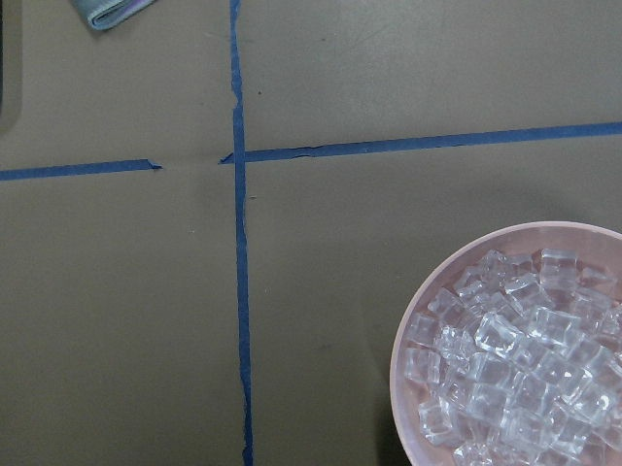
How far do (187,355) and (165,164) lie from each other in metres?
0.174

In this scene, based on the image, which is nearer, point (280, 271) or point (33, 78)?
point (280, 271)

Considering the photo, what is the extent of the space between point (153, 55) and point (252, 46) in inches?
3.74

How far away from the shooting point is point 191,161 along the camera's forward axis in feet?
1.345

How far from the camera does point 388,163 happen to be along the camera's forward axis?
1.282 feet

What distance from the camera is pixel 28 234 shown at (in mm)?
423

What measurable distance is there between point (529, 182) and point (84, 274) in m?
0.402

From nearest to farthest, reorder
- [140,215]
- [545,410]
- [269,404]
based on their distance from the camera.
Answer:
1. [545,410]
2. [269,404]
3. [140,215]

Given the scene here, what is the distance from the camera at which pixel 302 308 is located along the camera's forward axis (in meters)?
0.390

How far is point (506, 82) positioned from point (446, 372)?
0.814ft

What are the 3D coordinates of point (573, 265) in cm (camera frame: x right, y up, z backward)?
(18.6, -2.4, -31.9)

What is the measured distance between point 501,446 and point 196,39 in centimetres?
42.1

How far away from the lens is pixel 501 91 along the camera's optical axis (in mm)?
385

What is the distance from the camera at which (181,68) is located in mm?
418

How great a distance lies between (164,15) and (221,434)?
387 mm

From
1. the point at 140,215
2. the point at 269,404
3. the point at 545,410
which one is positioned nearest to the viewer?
the point at 545,410

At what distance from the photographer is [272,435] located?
0.384 metres

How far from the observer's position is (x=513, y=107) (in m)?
0.383

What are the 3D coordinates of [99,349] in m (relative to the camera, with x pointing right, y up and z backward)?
(-0.193, -0.107, -0.407)

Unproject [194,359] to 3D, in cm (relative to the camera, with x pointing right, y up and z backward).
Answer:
(-10.3, -11.3, -39.7)

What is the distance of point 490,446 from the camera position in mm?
316

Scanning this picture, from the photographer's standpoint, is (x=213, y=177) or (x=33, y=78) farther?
(x=33, y=78)

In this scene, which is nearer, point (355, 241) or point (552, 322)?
point (552, 322)
